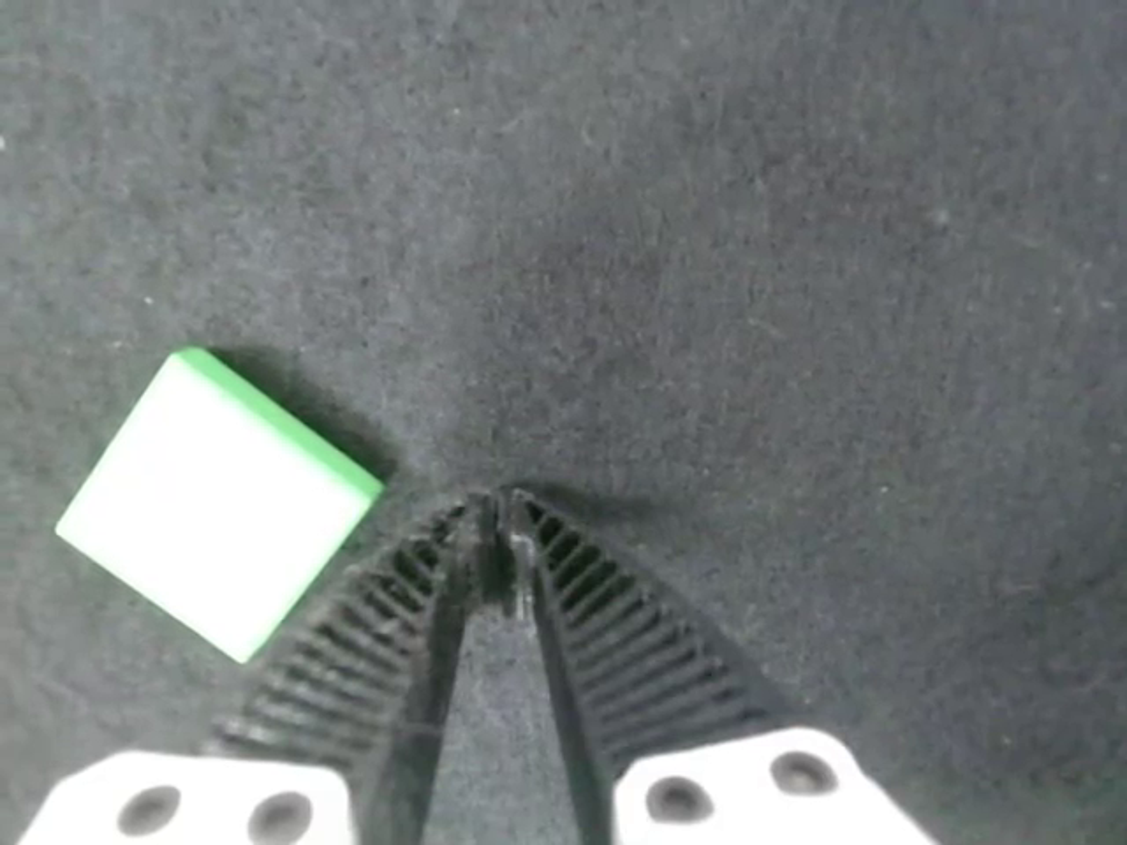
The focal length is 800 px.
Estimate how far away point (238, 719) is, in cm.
8.3
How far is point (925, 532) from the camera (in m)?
0.121
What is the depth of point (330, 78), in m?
0.113
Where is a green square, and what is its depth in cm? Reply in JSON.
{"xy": [217, 506], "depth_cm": 11.8}
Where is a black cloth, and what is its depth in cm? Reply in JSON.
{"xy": [758, 277], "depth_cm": 11.5}
